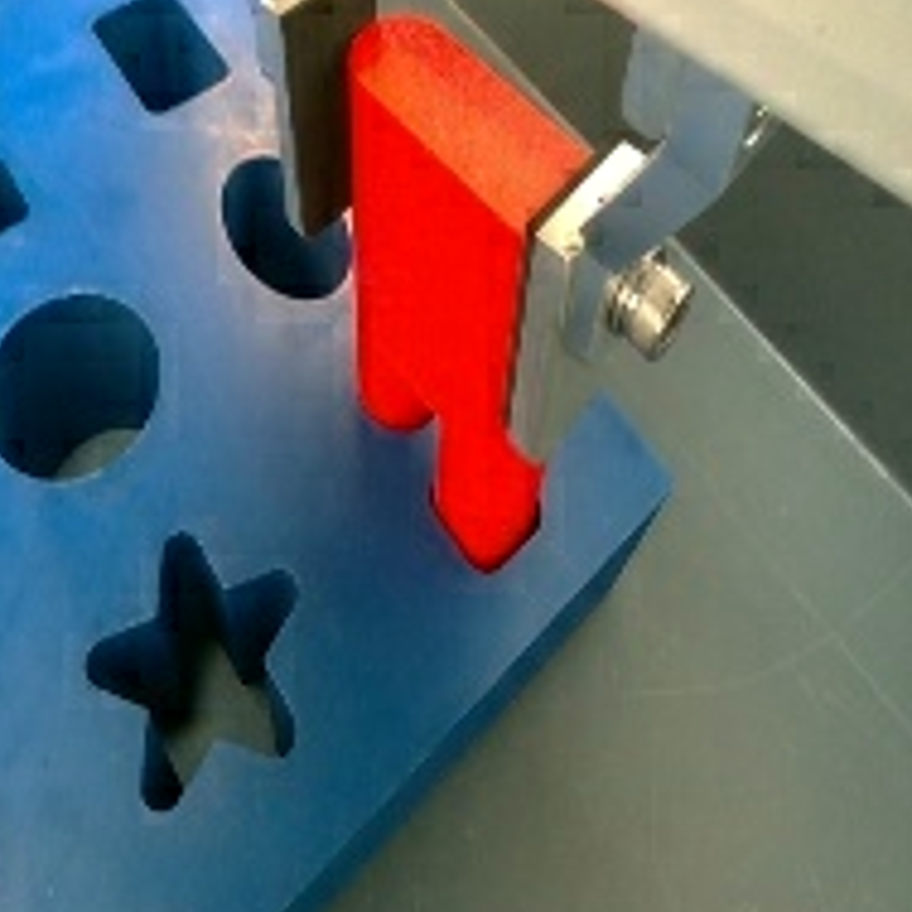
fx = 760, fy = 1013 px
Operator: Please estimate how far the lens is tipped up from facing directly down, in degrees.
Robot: 32 degrees
